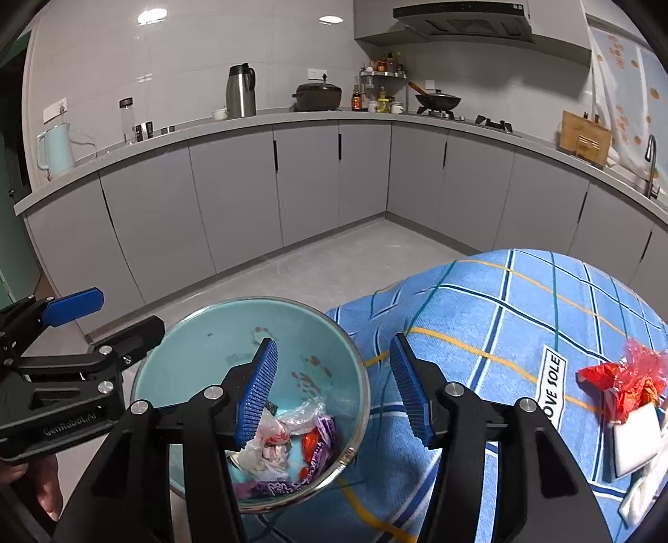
Question: How far is it from the teal metal bowl at x=198, y=350 over to the blue checked cloth at x=483, y=303?
Answer: 0.33 m.

Question: depth check: the spot at x=436, y=245 beyond the teal metal bowl at x=198, y=350?
Answer: Yep.

Question: At what distance from the camera does the blue checked cloth at x=483, y=303 appear?
Answer: 0.25 m.

Question: I'm trying to tell which is farther from the camera, the spot at x=550, y=281 or the spot at x=330, y=276.
Answer: The spot at x=330, y=276.

Question: How far are the spot at x=429, y=227 and the spot at x=338, y=148 from each other?
Answer: 0.77 m.

Question: which one closer to camera, the spot at x=435, y=135 or the spot at x=325, y=350?
Answer: The spot at x=325, y=350.

Question: In three-dimensional space, how far apart are the spot at x=435, y=135 and the spot at x=436, y=245?
Answer: 0.69 m.

Question: distance camera the spot at x=338, y=148
Answer: 1.34 m.

